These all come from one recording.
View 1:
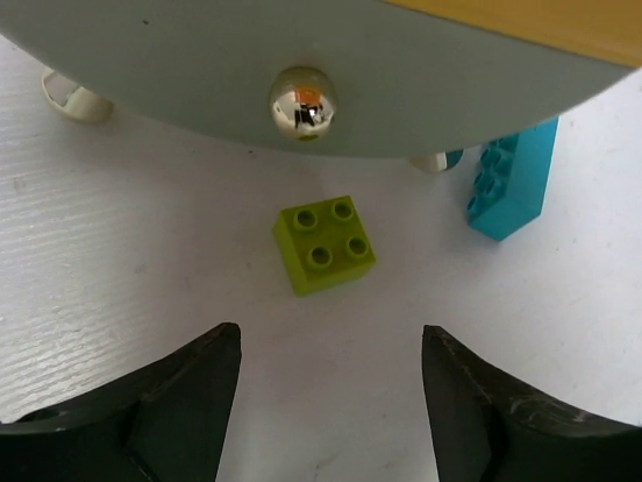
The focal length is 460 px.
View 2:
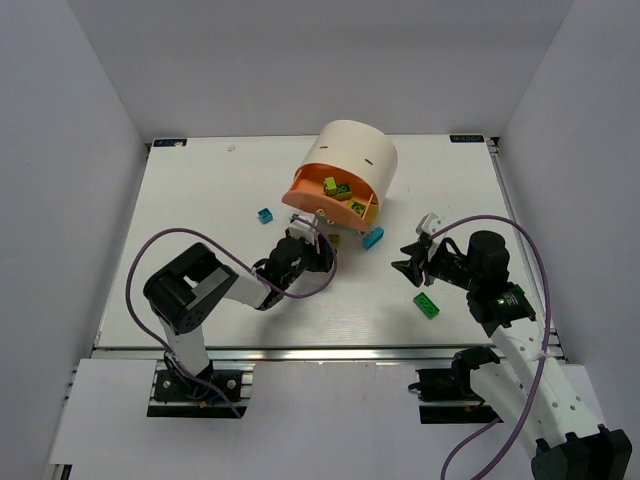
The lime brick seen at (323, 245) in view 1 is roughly 35 mm across.
